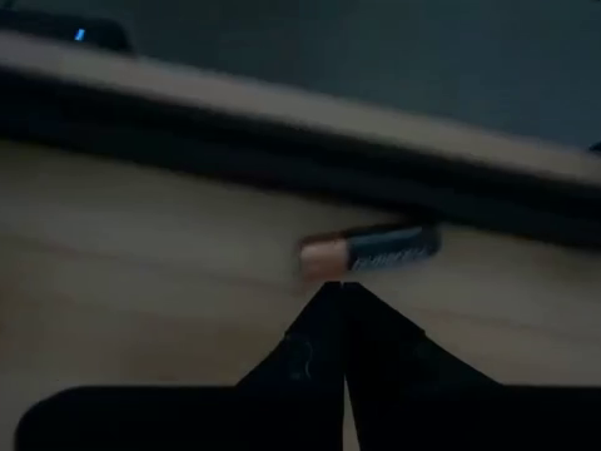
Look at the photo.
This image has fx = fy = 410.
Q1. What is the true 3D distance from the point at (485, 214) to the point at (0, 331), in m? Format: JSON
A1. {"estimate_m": 0.168}

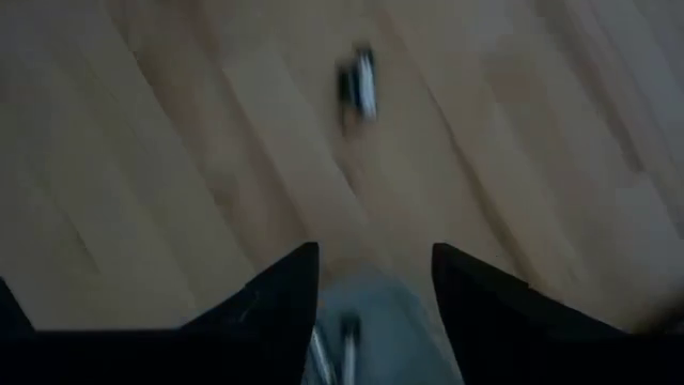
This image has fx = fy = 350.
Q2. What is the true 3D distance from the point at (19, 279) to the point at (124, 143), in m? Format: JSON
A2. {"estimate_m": 0.115}

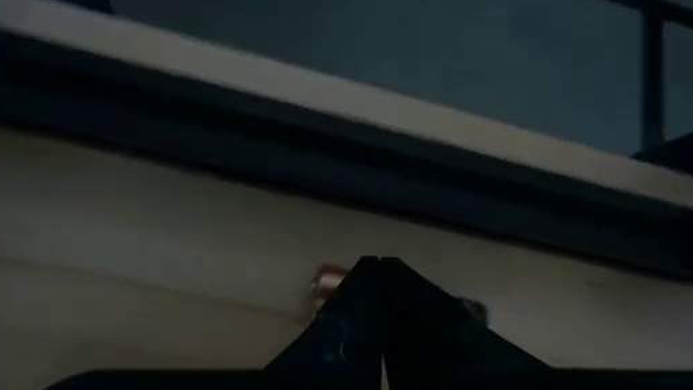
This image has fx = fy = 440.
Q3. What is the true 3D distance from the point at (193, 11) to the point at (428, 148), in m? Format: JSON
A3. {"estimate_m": 0.551}

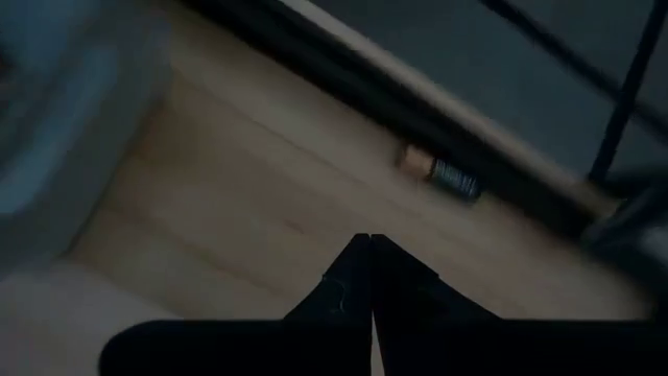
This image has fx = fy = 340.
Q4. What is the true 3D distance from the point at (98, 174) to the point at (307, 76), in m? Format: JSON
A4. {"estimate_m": 0.110}

